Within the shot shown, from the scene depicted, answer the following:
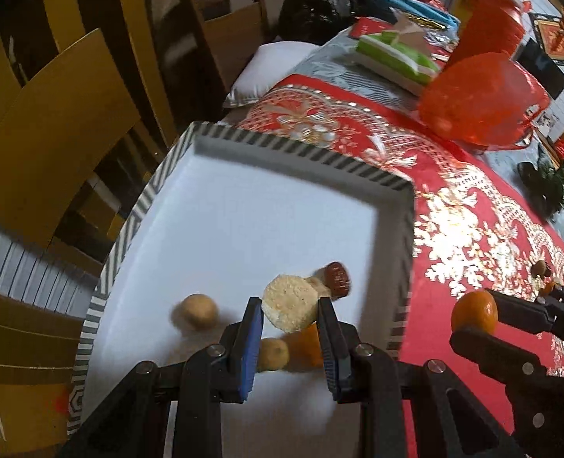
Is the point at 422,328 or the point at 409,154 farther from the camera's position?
the point at 409,154

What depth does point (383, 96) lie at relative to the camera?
1.096ft

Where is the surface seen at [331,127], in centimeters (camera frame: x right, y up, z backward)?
(6.0, 12.6, -27.3)

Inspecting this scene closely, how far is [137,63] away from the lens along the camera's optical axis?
16.08 inches

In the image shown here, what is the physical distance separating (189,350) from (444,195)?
315 millimetres

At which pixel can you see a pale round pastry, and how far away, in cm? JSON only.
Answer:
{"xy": [290, 305], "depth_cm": 11.4}

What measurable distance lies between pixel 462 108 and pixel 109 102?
0.641 metres

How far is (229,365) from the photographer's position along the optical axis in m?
0.072

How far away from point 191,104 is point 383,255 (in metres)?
0.781

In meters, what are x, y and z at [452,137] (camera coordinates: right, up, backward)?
(0.267, 0.149, -0.288)

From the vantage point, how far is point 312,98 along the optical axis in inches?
11.72

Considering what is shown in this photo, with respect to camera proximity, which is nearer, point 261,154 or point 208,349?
point 208,349

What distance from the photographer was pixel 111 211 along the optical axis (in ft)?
1.900

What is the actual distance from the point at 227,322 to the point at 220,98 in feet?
2.269

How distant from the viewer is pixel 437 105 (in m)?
0.260

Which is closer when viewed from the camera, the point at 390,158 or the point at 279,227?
the point at 279,227

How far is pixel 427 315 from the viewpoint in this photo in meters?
0.182

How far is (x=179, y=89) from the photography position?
0.622 meters

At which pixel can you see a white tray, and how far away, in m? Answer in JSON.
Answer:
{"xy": [253, 221], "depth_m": 0.208}
